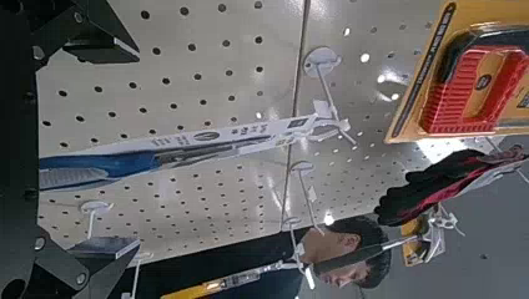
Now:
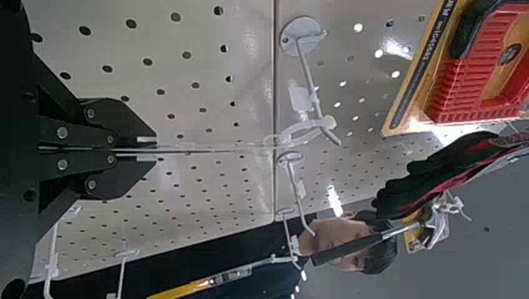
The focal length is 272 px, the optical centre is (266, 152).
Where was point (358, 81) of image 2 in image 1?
[364, 102]
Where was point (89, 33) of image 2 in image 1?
[159, 52]
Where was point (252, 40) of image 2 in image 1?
[282, 64]
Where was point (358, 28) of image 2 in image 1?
[366, 57]
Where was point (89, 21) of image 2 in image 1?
[161, 44]
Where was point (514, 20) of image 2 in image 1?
[483, 57]
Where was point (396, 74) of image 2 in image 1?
[395, 96]
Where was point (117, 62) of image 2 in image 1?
[175, 76]
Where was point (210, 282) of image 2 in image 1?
[221, 284]
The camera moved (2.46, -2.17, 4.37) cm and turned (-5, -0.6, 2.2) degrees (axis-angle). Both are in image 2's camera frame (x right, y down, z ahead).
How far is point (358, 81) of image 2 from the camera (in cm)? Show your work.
In image 1: (364, 102)
Lens distortion: small
With the camera's turn undone = (364, 102) rotated by (5, 0.6, -2.2) degrees = (367, 73)
Disparity in x = 367 − 358 = 9 px, too small to triangulate
Estimated depth ≈ 27.2 cm
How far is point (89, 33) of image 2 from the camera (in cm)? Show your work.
In image 1: (159, 52)
Lens distortion: small
With the camera's turn undone = (159, 52) rotated by (5, 0.6, -2.2) degrees = (154, 29)
Disparity in x = 154 − 89 = 65 px
Pixels from centre = 154 − 266 = -112 px
Depth = (focal length × move right − pixels from centre × move ahead) ÷ disparity = (272 × 2.46 − (-112) × 4.37) ÷ 65 = (669.12 − (-489.44)) ÷ 65 = 1158.56 ÷ 65 = 17.8 cm
